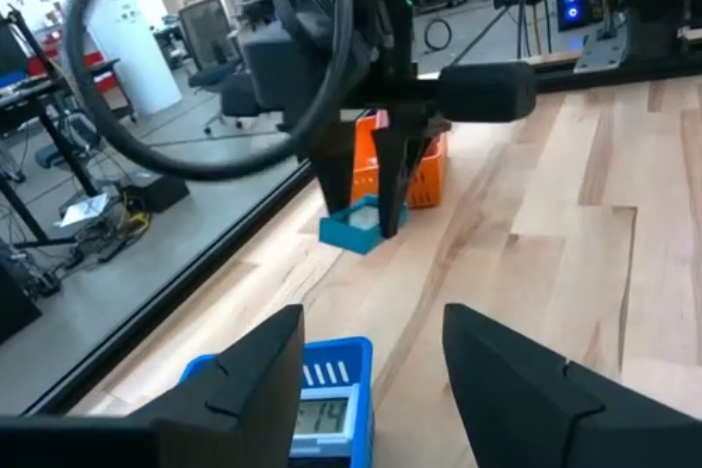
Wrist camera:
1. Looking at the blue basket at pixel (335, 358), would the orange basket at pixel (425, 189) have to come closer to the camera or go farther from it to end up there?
Closer
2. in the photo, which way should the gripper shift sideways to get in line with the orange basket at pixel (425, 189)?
Right
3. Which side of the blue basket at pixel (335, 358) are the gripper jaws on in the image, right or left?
Right
